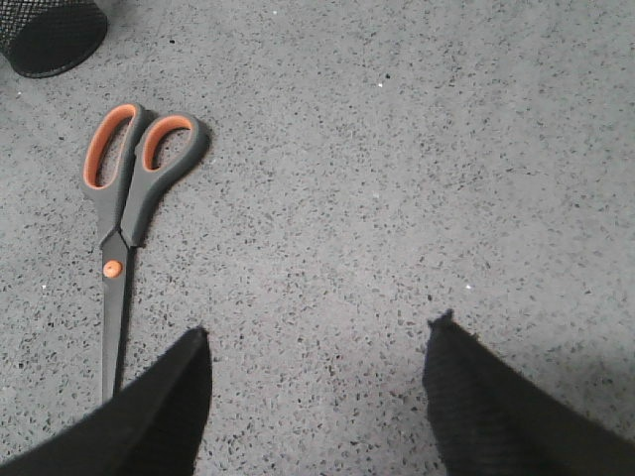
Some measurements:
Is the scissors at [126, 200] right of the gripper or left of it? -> left
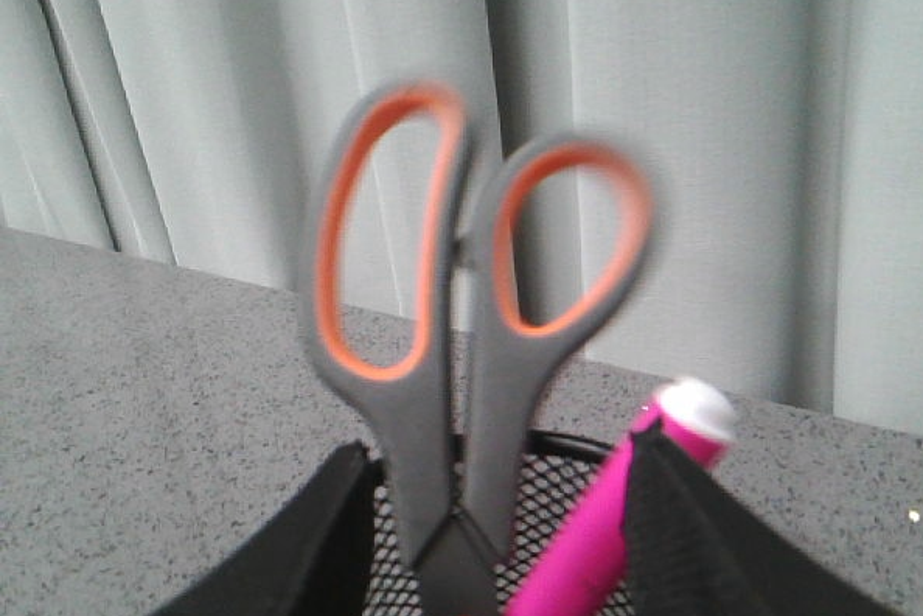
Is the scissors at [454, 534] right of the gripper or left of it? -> left
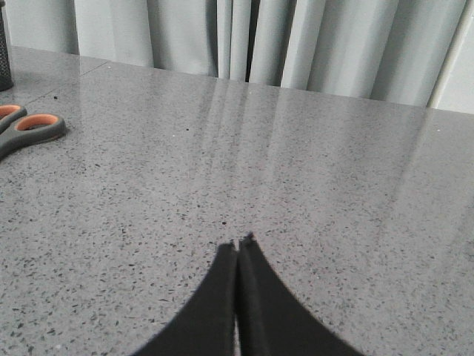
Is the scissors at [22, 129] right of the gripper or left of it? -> left
